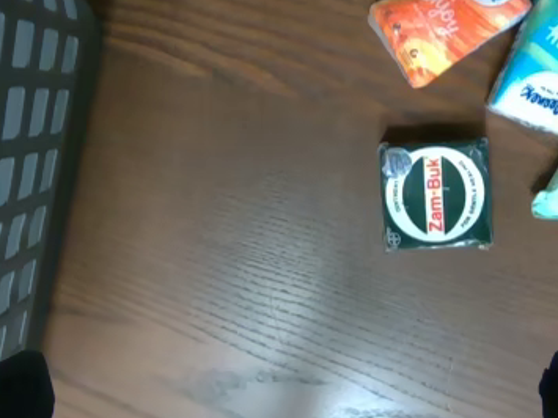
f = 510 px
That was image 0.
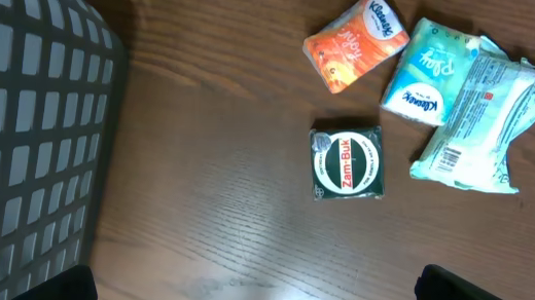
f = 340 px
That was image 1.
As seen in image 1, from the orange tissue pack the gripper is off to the left.
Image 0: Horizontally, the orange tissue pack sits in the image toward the right.
